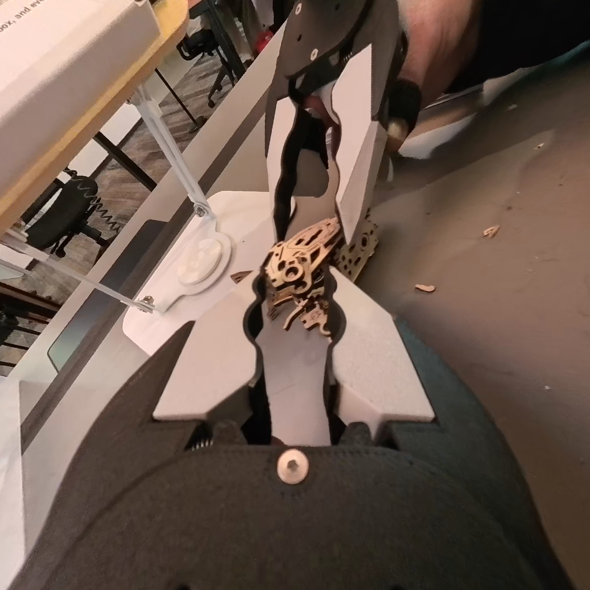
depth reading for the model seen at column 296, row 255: 16.2 centimeters.
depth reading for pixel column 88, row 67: 14.5 centimeters.
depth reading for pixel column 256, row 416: 18.0 centimeters.
